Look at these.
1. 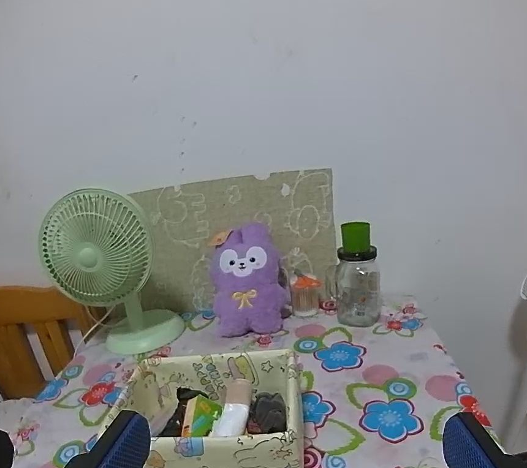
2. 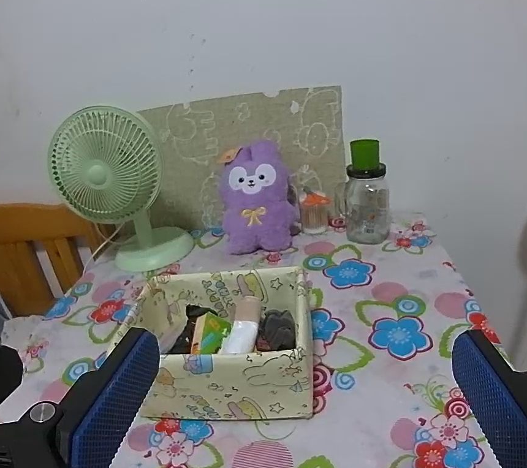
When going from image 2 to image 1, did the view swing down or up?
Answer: up
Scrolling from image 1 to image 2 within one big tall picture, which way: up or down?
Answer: down
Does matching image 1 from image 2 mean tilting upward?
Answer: yes
